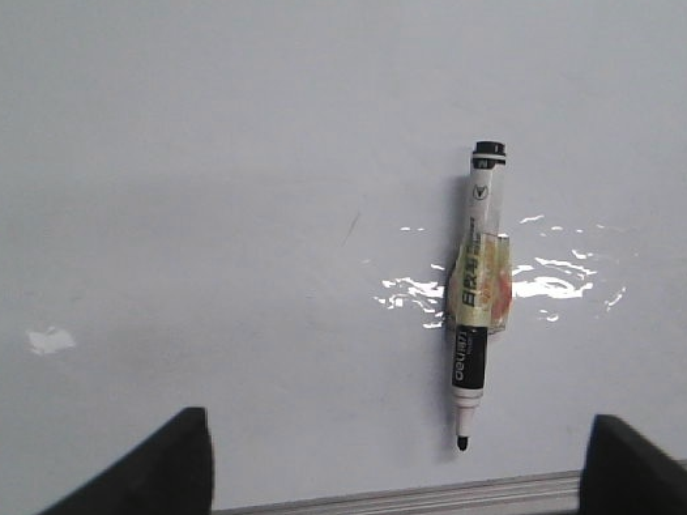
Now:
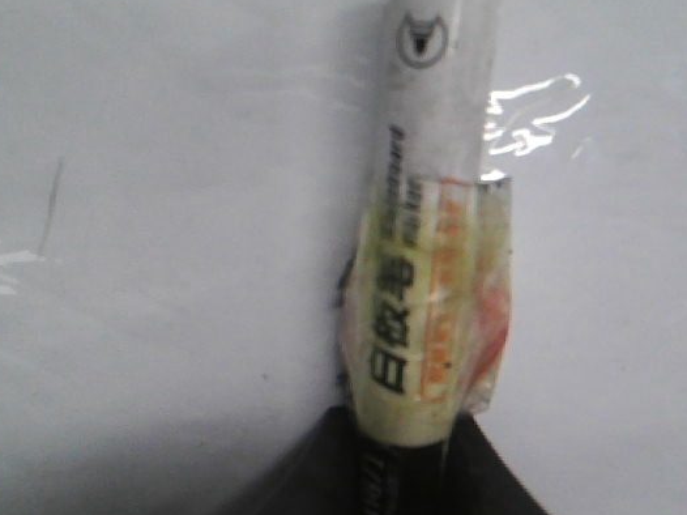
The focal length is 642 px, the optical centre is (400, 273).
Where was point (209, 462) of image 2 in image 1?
[382, 338]
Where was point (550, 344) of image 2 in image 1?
[524, 316]
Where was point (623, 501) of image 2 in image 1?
[549, 395]
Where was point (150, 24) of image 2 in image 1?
[401, 173]
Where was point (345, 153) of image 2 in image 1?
[457, 227]
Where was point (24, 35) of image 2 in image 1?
[359, 171]
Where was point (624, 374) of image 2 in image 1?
[554, 336]
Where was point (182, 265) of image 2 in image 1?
[391, 257]
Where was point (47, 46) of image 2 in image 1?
[366, 175]
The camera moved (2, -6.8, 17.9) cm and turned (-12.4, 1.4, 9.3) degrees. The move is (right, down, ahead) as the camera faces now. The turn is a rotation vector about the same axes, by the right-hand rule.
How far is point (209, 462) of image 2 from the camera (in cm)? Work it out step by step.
Same point in image 1: (382, 338)
Lens distortion: small
Corrected for the turn = (382, 338) rotated by (12.4, -1.4, -9.3) degrees = (366, 202)
Disparity in y = 202 − 462 = -260 px
Pixels from centre = 202 − 273 = -71 px
Depth = (focal length × move down − pixels from centre × move ahead) ÷ disparity = (642 × (-6.8) − (-71) × 17.9) ÷ (-260) = (-4365.6 − (-1270.9)) ÷ (-260) = -3094.7 ÷ (-260) = 11.9 cm
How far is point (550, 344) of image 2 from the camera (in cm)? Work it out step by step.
Same point in image 1: (524, 316)
Lens distortion: small
Corrected for the turn = (524, 316) rotated by (12.4, -1.4, -9.3) degrees = (503, 157)
Disparity in y = 157 − 344 = -187 px
Pixels from centre = 157 − 273 = -116 px
Depth = (focal length × move down − pixels from centre × move ahead) ÷ disparity = (642 × (-6.8) − (-116) × 17.9) ÷ (-187) = (-4365.6 − (-2076.4)) ÷ (-187) = -2289.2 ÷ (-187) = 12.2 cm
